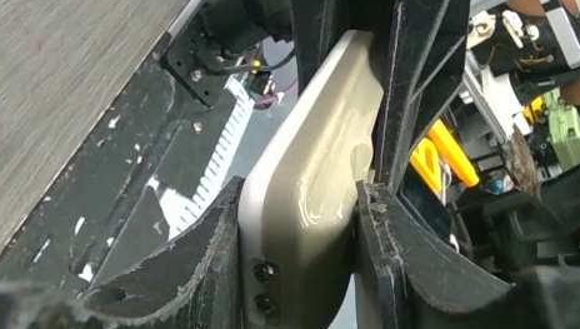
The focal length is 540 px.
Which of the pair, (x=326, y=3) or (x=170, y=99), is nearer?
(x=326, y=3)

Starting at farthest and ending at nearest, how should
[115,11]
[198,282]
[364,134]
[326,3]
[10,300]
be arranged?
1. [115,11]
2. [326,3]
3. [364,134]
4. [198,282]
5. [10,300]

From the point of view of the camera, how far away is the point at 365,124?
0.524ft

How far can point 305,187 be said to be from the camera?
0.113 metres

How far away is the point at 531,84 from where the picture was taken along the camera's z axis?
4.494ft

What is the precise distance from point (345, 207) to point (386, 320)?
0.137 ft

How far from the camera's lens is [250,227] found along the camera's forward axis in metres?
0.111

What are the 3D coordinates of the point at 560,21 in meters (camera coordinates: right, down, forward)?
(0.461, -0.242, 0.875)

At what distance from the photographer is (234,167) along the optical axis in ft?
1.824

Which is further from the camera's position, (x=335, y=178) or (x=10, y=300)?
(x=335, y=178)

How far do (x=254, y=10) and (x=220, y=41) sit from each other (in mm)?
56

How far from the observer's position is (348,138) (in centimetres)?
14.3

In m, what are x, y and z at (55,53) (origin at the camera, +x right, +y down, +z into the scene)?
(-0.185, -0.088, 0.429)

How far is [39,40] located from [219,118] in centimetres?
19.1

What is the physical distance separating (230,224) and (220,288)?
0.081 feet

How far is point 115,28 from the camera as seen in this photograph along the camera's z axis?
48.8 centimetres

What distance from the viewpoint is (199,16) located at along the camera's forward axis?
57.1 cm

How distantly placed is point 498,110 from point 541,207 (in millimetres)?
1292

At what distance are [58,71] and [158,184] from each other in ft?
0.396

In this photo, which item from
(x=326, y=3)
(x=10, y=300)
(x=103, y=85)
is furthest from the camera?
(x=103, y=85)

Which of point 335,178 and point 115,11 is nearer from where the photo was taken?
point 335,178

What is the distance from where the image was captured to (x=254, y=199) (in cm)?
11.1

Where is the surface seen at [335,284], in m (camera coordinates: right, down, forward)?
(0.010, 0.026, 0.120)
